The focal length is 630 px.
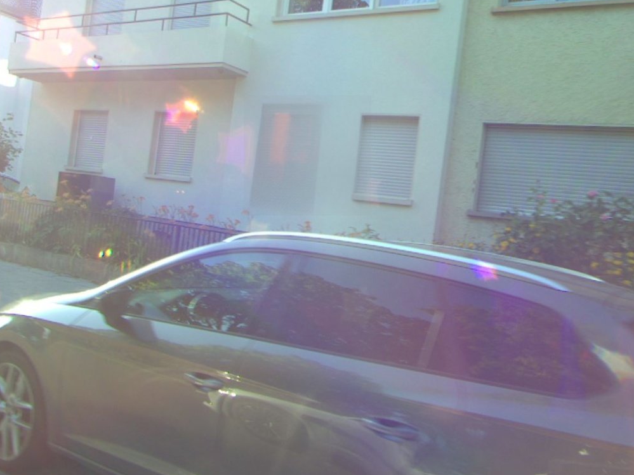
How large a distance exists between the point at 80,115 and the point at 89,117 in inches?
12.1

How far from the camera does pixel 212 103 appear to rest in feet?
42.1

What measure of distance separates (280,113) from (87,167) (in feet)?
19.9

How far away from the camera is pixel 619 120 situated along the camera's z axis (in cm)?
832

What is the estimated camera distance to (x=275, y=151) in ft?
38.7

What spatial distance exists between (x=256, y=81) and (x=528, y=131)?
5.32 m

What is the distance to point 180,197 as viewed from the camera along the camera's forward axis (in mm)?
13224

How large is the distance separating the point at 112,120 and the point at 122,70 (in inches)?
68.7

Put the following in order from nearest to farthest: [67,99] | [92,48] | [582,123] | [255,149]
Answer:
[582,123]
[255,149]
[92,48]
[67,99]

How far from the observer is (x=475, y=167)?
9514 millimetres

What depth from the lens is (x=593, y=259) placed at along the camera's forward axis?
20.4 ft

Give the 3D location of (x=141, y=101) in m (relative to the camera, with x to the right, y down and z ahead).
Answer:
(-3.85, -2.91, 14.12)

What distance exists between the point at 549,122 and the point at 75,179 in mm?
9867

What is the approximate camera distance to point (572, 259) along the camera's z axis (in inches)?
258

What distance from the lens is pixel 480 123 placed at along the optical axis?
9.49m

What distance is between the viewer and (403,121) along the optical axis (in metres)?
10.3

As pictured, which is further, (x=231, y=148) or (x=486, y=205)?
(x=231, y=148)

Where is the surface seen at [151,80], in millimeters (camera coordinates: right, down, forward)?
(-3525, -3256, 13756)

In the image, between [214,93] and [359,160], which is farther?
[214,93]

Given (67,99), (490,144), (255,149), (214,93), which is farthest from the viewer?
(67,99)

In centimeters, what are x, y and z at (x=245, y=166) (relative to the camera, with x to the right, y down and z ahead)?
(-134, -131, 1203)

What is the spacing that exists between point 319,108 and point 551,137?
13.4 ft

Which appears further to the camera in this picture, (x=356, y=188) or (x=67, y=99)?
(x=67, y=99)
